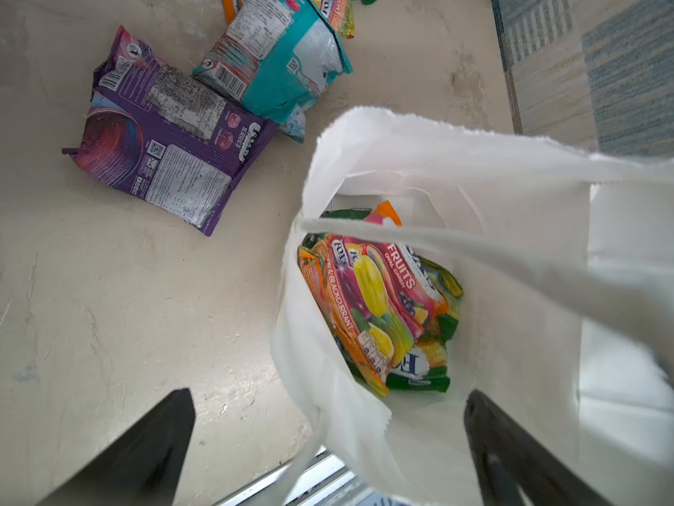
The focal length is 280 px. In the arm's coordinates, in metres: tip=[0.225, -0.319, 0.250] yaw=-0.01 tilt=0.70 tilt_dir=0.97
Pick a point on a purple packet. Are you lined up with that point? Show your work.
Purple packet: at (167, 135)
Going straight down, the gripper lands at: (231, 317)
Offset right in the picture ≈ -0.066 m
Offset up in the picture ≈ 0.161 m
Picture right, in the arm's axes = (cos(yaw), sin(yaw)) = (cos(-0.01), sin(-0.01)) = (1.000, -0.010)
Picture up, in the arm's axes = (-sin(yaw), cos(yaw)) = (0.010, 1.000)
Move = offset right × picture right + offset up × picture up = -0.066 × (1.000, -0.010) + 0.161 × (0.010, 1.000) = (-0.064, 0.162) m
Target = tip + move = (0.225, -0.319) + (-0.064, 0.162) = (0.161, -0.157) m
Length of the move = √((-0.064)² + 0.162²) = 0.174 m
Lined up (within 0.02 m)? 0.174 ≥ 0.02, so no
